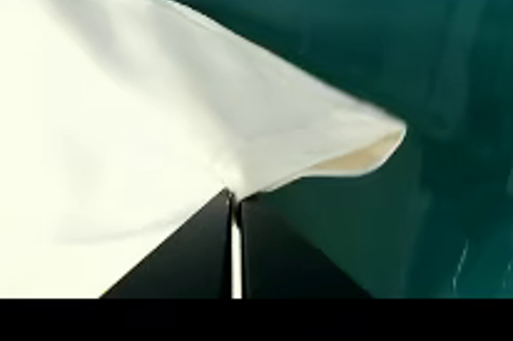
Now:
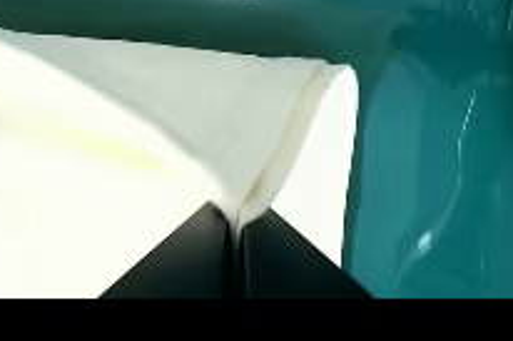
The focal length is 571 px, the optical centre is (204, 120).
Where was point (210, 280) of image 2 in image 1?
on the gripper
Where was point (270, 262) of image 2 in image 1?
on the gripper
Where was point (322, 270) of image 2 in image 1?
on the gripper
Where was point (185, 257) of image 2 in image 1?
on the gripper
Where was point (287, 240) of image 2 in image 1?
on the gripper
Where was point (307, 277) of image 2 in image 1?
on the gripper
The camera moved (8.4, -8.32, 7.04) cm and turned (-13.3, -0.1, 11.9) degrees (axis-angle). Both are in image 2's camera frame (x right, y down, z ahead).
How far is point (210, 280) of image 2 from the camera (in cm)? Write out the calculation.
Match in image 1: it moves with the camera, so can't triangulate
Estimated depth ≈ 11.1 cm
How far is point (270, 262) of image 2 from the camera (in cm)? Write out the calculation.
Match in image 1: it moves with the camera, so can't triangulate
Estimated depth ≈ 11.7 cm
